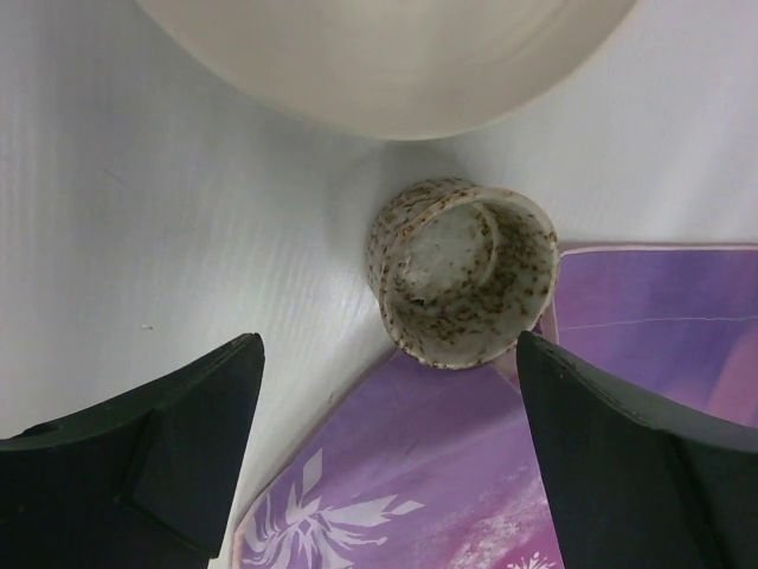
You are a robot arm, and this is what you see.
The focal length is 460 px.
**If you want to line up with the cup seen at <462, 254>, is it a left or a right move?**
right

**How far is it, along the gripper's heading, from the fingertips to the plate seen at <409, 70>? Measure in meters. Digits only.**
0.086

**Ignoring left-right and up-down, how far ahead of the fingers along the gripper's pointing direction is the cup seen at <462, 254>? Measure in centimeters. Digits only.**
6.0

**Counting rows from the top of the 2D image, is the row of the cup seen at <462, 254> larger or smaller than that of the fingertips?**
smaller

